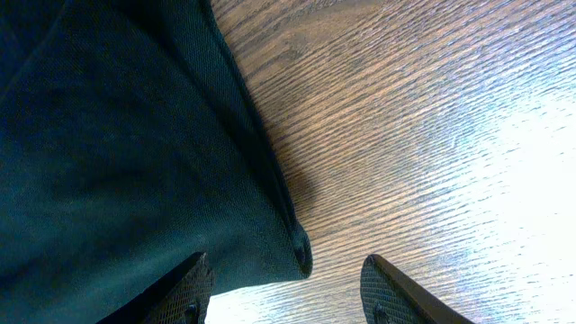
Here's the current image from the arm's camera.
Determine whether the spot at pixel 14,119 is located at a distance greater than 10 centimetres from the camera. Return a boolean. True
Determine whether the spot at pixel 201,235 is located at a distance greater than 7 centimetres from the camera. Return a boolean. True
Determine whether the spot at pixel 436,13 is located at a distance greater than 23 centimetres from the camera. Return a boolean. False
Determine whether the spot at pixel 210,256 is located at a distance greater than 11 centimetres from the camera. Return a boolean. True
